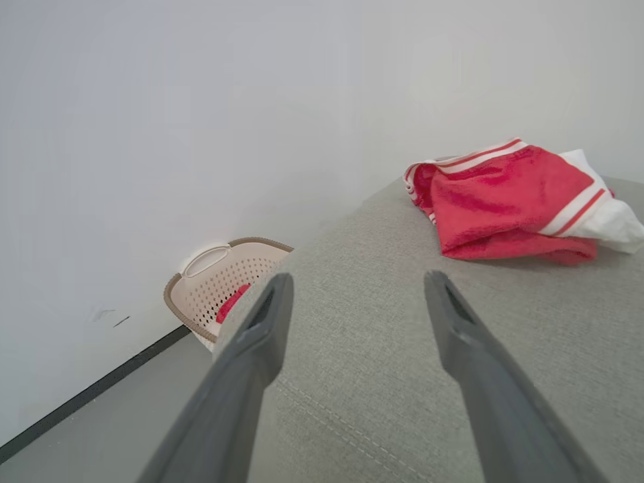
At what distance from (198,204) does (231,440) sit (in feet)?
2.312

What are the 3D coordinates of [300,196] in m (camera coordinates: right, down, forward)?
(-0.056, -0.122, 0.905)

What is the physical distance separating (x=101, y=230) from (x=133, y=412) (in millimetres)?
365

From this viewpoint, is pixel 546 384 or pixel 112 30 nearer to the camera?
pixel 546 384

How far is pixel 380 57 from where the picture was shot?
2.420 ft

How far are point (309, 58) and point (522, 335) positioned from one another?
74.2 centimetres

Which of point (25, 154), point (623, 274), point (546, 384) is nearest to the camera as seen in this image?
point (546, 384)

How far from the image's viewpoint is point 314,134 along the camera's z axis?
85.8cm

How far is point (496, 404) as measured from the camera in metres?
0.061

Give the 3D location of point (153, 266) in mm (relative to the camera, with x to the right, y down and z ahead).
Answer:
(-336, 50, 708)

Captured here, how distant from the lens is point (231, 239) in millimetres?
808

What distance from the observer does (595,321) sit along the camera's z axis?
8.77 inches

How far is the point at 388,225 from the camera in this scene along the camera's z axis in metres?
0.381

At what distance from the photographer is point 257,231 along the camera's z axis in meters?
0.852

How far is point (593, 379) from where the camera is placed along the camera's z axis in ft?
0.645

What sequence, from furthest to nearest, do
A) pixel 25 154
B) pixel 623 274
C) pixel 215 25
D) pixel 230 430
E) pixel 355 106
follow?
pixel 355 106, pixel 215 25, pixel 25 154, pixel 623 274, pixel 230 430

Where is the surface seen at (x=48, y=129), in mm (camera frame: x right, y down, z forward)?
(-399, -164, 513)

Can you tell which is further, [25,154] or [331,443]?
[25,154]

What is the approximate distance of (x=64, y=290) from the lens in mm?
614

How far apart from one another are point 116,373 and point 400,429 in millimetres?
731

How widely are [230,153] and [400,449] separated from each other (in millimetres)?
655

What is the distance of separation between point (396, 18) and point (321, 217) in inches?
21.15
